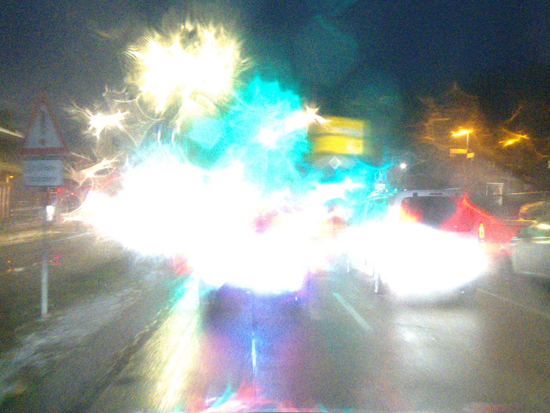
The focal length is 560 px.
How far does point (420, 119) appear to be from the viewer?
28.1 meters

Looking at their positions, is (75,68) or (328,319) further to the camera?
(328,319)

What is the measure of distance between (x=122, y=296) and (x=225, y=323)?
5.11 feet

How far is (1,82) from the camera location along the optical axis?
630 cm

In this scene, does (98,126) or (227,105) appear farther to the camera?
(227,105)

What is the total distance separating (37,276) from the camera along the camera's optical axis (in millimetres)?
11801

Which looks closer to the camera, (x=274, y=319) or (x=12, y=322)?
(x=12, y=322)

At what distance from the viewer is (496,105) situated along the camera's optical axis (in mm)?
30521

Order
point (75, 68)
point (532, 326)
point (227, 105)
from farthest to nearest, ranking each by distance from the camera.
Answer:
1. point (227, 105)
2. point (532, 326)
3. point (75, 68)

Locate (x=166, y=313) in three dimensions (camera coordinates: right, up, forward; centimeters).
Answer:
(-151, -142, 777)

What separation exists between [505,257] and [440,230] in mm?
1049

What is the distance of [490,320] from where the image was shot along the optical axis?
28.6ft

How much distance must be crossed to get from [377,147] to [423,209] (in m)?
24.2

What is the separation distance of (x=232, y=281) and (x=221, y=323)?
1.90 ft

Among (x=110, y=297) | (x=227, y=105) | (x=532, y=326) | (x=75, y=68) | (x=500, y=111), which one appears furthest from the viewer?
(x=227, y=105)

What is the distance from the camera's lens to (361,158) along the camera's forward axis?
32.7m

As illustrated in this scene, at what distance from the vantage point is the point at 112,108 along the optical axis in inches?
258

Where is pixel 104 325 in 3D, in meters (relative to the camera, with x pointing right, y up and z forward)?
(-1.93, -1.28, 6.32)

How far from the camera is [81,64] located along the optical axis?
6265 millimetres

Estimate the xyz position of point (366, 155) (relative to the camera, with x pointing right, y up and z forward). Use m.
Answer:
(5.45, 2.88, 32.74)

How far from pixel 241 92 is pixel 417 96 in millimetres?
48632

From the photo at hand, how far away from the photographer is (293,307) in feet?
26.0

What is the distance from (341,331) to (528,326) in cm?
259
